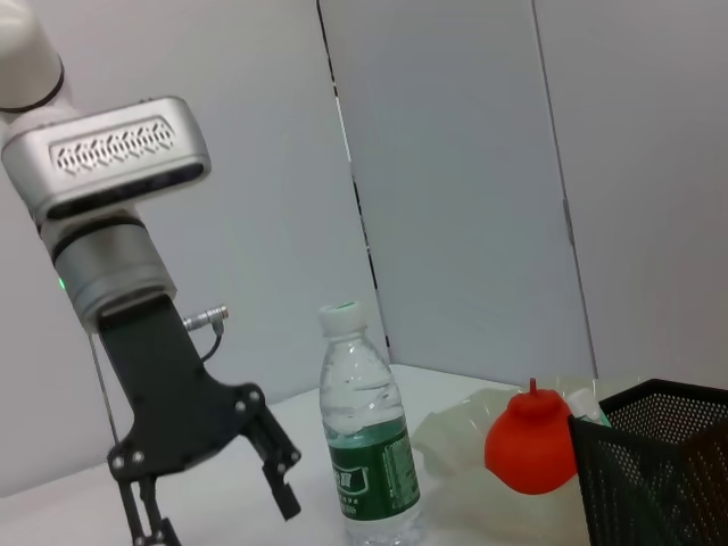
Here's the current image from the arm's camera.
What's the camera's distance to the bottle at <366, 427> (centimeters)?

48.6

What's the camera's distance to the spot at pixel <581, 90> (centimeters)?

64.0

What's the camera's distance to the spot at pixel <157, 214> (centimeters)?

88.9

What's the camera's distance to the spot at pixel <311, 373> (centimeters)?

100.4

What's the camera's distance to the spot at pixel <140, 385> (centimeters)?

39.6

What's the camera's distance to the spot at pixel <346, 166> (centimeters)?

101.7

